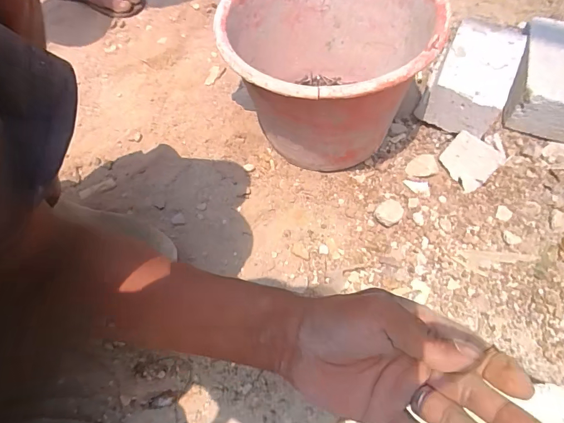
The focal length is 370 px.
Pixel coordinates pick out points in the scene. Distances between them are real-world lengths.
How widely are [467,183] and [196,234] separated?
1.337ft

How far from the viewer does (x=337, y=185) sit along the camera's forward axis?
0.566 m

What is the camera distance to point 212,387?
0.443 metres

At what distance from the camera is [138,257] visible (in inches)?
12.14

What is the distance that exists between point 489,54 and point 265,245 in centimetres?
45.1

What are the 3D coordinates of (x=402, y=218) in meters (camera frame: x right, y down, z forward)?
(0.174, 0.010, 0.531)

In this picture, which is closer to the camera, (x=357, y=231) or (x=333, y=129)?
(x=333, y=129)

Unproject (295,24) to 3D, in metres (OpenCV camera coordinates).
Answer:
(0.021, -0.291, 0.574)

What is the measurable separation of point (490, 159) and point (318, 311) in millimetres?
427

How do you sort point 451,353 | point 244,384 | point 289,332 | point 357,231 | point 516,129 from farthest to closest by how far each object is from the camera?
point 516,129
point 357,231
point 244,384
point 289,332
point 451,353

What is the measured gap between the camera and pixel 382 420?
0.813 ft

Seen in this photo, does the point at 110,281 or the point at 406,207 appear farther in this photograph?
the point at 406,207

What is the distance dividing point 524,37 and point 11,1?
69.3 centimetres

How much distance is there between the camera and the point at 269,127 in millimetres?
520

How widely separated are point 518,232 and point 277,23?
0.463m

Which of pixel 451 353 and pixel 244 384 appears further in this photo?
pixel 244 384

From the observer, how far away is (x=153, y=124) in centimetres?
63.7

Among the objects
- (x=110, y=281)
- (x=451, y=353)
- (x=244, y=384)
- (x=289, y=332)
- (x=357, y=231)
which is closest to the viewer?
(x=451, y=353)

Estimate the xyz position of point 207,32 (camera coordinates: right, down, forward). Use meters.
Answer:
(-0.152, -0.369, 0.758)

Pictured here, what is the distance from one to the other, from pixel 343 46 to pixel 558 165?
0.382m

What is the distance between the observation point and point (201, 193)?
56.5 centimetres

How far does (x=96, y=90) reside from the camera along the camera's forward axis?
0.680 meters

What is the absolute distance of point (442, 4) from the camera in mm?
443
